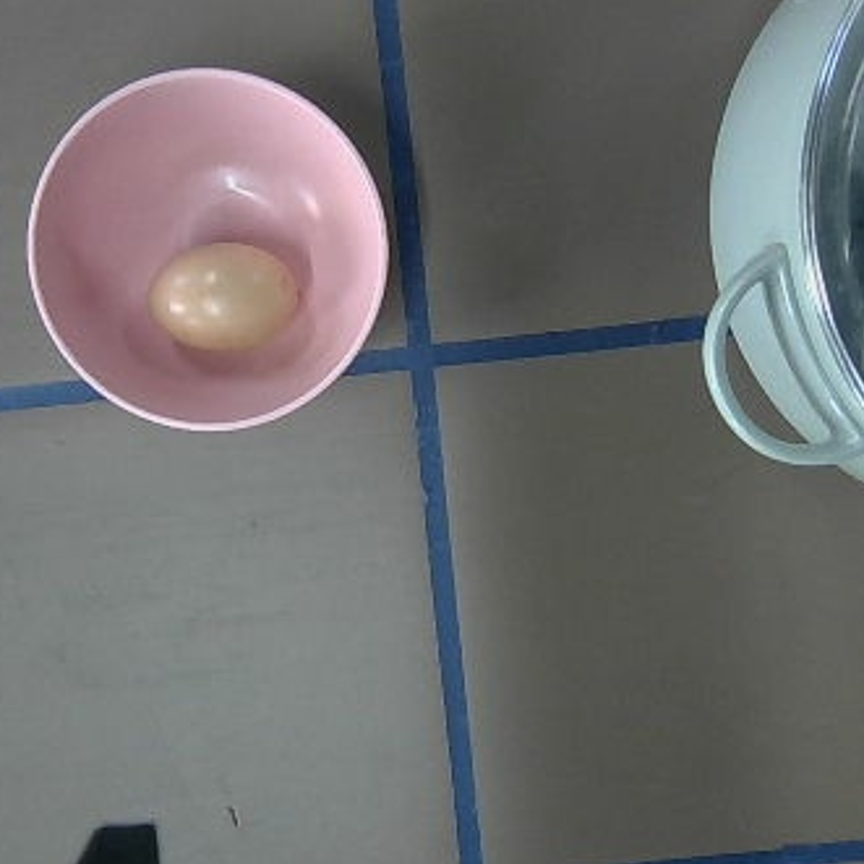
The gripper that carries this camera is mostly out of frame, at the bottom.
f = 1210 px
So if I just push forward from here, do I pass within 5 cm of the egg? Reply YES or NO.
NO
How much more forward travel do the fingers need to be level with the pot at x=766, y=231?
25.1 cm
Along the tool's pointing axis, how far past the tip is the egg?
32.1 cm
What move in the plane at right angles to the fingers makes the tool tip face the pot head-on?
10.0 cm to the right, 9.3 cm up
